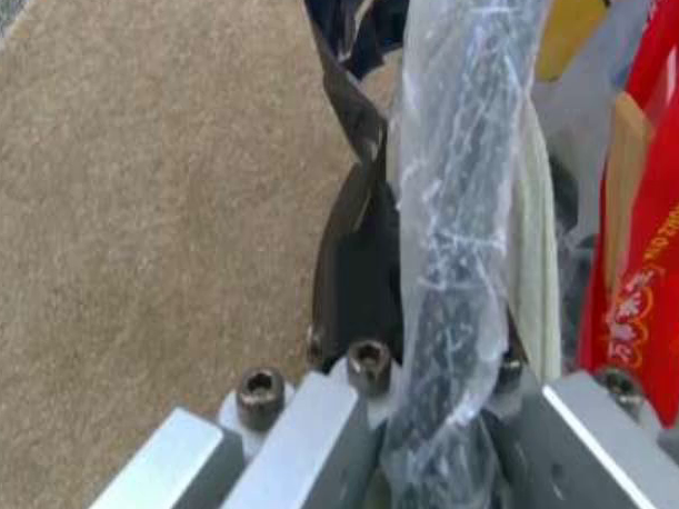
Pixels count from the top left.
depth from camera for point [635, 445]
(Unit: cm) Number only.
7.7
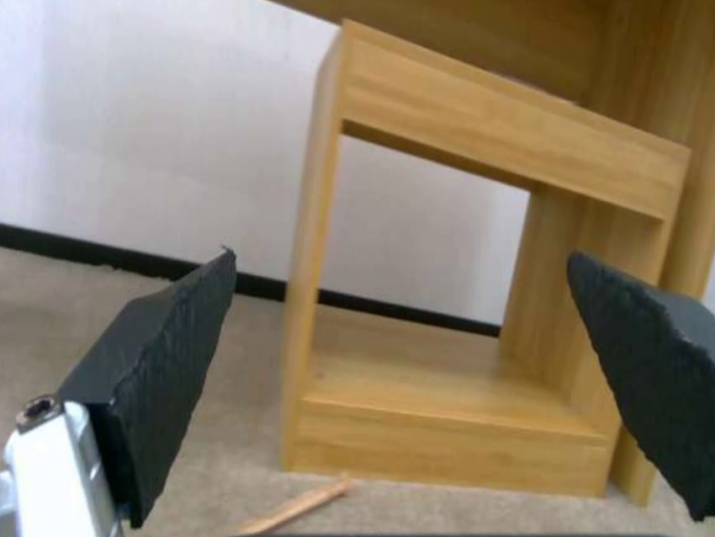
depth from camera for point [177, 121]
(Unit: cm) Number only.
109.4
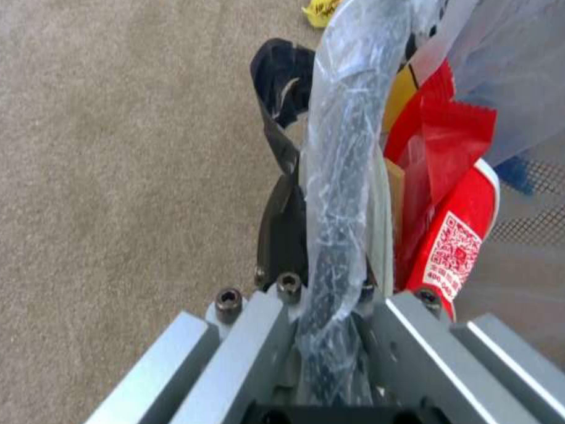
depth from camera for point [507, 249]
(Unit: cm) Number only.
22.2
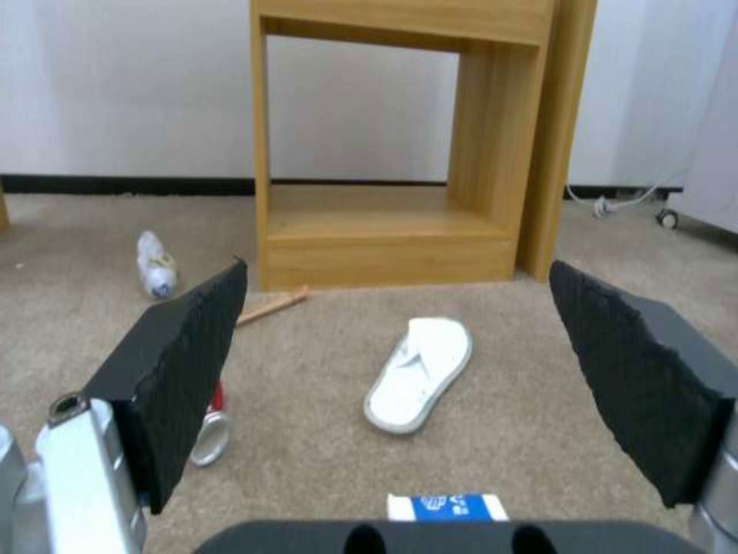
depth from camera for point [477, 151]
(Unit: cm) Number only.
98.0
